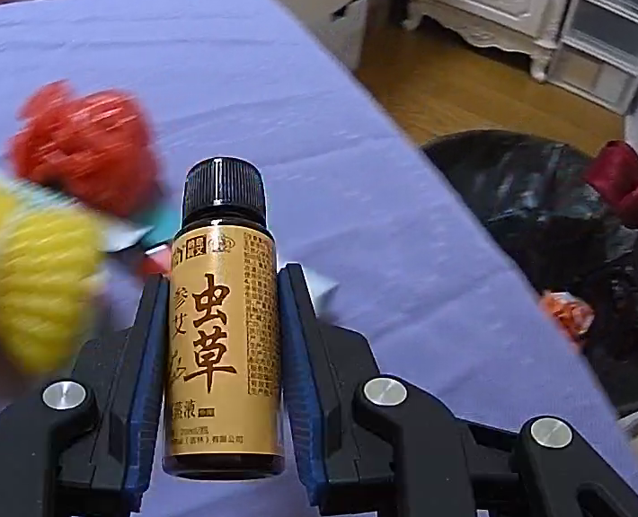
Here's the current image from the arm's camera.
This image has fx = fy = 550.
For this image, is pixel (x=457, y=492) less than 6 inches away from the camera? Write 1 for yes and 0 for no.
1

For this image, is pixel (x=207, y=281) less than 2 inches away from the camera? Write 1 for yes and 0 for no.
0

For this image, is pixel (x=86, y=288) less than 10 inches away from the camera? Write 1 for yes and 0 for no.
1

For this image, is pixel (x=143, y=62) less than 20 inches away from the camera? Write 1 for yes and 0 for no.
1

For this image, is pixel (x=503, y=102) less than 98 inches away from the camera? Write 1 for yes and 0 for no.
1

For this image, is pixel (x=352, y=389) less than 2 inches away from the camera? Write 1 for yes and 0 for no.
0

